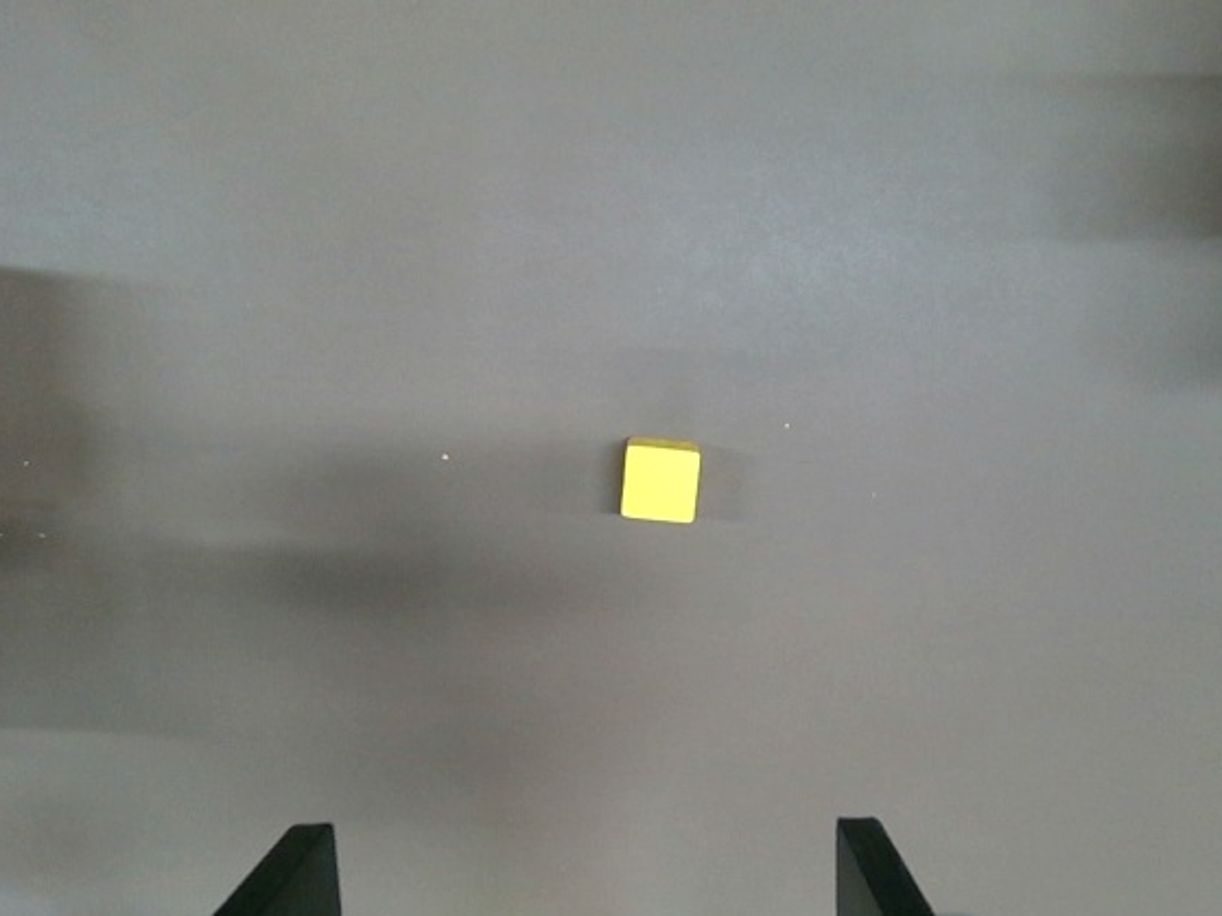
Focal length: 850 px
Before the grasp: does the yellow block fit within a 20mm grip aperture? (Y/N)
N
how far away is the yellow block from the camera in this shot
557mm
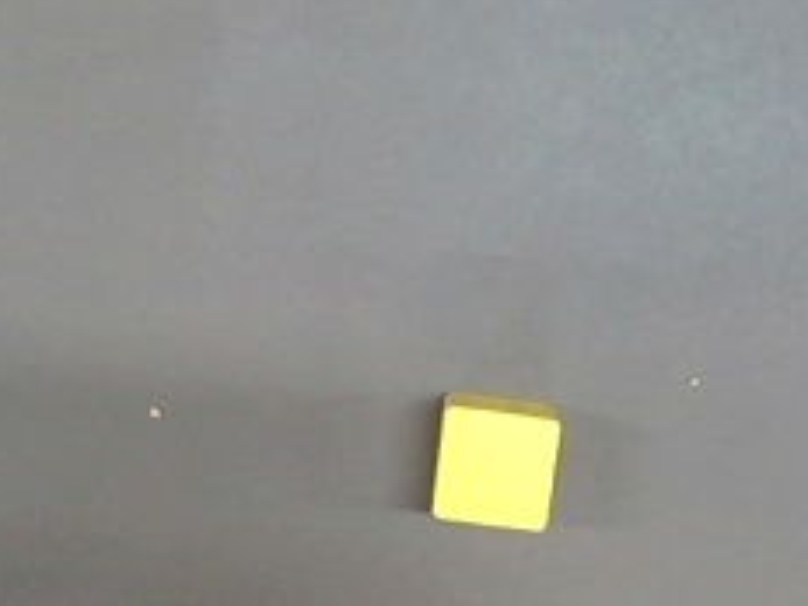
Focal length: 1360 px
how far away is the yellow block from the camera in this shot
566mm
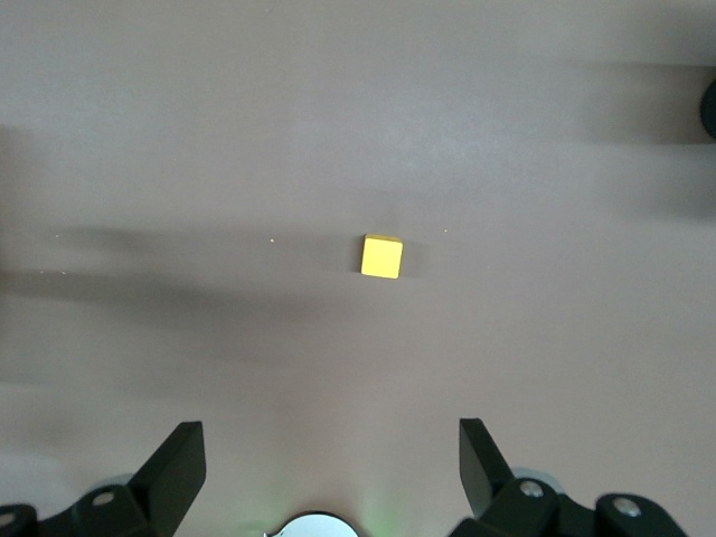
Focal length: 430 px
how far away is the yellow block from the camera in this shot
564mm
